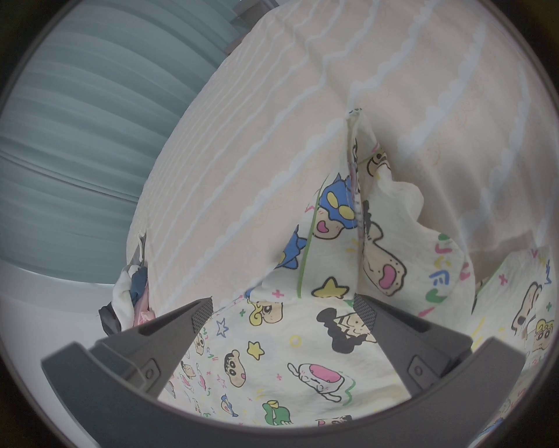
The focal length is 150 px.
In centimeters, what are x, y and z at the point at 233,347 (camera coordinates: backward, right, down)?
(-14.5, -5.5, 14.7)

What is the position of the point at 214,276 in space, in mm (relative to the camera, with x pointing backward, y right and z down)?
(-190, -89, 72)

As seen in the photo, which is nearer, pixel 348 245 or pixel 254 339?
pixel 348 245

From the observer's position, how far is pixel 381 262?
7.1 cm

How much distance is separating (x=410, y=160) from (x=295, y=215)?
0.11 meters

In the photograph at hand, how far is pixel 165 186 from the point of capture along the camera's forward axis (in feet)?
1.42

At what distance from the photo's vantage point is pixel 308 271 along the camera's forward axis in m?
0.10

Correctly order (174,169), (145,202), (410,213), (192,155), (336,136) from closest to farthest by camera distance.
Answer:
(410,213), (336,136), (192,155), (174,169), (145,202)

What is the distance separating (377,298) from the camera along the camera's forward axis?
75 millimetres

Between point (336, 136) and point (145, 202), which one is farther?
point (145, 202)

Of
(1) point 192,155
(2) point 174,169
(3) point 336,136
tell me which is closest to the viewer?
(3) point 336,136

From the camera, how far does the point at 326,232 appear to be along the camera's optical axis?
0.373 ft

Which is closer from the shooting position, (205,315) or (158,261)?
(205,315)

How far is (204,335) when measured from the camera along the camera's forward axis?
170 millimetres

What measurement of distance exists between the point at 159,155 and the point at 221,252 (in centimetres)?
93.1

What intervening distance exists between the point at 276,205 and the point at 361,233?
0.288 feet

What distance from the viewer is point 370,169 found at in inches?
3.95

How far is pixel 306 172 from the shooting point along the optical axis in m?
0.14

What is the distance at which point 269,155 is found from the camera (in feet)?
0.58

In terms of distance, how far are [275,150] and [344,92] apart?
10.5 cm

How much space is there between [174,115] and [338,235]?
1.30 meters

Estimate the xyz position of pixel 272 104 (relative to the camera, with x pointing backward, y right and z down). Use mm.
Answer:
(-195, -10, -184)

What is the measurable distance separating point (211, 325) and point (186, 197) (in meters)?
0.26
